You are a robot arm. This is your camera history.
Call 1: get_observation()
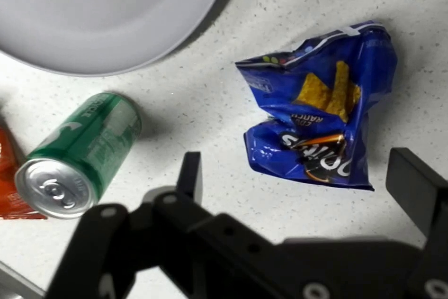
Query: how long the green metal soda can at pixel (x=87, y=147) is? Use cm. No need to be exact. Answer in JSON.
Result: {"value_cm": 11}
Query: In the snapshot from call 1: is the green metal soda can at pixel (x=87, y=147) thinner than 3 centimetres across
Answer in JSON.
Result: {"value": false}
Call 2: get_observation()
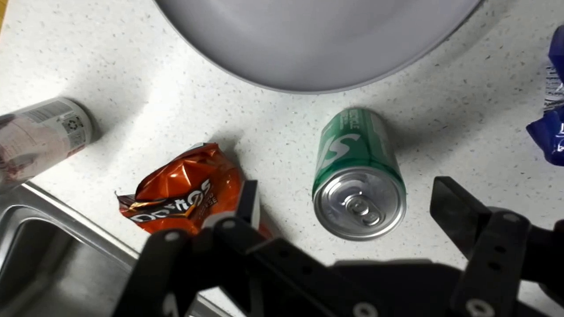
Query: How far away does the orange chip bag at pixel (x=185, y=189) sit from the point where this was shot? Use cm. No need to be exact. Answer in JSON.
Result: {"value_cm": 28}
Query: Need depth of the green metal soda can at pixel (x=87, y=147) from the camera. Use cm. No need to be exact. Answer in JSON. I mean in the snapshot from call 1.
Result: {"value_cm": 24}
